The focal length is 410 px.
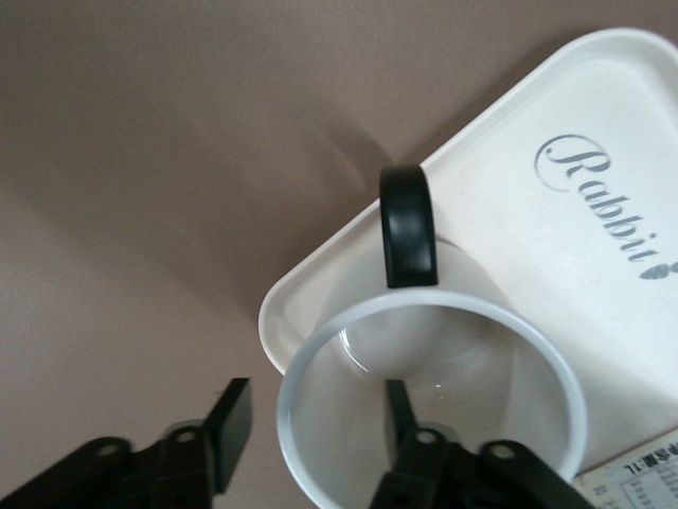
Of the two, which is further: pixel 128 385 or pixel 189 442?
pixel 128 385

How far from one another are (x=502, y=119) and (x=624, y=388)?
150 mm

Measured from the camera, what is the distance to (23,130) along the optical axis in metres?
0.208

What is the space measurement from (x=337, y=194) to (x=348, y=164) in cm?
1.5

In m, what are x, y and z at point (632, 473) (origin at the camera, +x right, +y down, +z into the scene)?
(0.147, 0.109, 0.206)

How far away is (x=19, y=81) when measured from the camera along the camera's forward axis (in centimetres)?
20.1

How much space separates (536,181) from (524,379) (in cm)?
8.7

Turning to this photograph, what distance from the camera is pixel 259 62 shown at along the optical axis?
0.187 metres

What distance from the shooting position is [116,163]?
0.680 ft

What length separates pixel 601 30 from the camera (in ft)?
0.555

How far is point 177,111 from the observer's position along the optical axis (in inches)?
7.74

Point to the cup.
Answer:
[445, 308]

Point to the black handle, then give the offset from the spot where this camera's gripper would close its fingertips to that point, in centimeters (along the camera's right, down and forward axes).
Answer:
(408, 223), offset (3.0, -7.3, -4.4)

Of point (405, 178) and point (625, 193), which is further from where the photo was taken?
point (625, 193)

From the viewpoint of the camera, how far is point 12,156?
212mm

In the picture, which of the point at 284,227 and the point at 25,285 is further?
the point at 25,285

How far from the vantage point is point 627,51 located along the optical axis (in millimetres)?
163

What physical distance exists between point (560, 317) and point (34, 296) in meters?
0.287

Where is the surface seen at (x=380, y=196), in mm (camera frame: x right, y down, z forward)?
(12, -19, 125)
